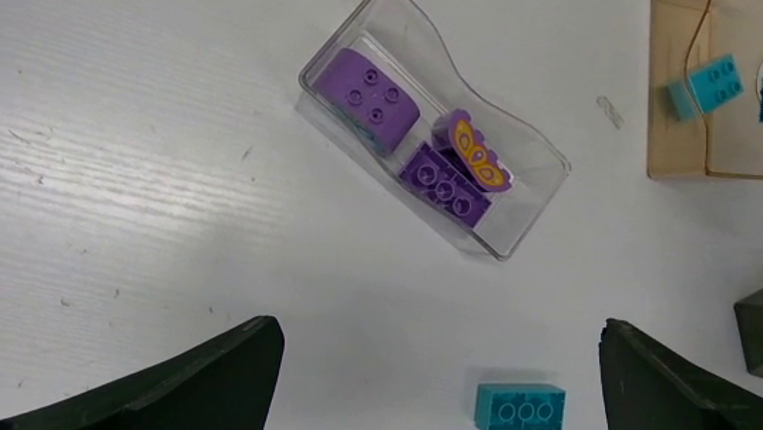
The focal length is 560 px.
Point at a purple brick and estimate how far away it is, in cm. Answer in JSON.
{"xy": [373, 104], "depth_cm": 32.8}
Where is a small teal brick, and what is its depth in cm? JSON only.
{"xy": [510, 407], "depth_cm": 40.3}
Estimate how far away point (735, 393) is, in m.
0.09
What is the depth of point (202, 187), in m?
0.34
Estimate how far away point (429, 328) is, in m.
0.40
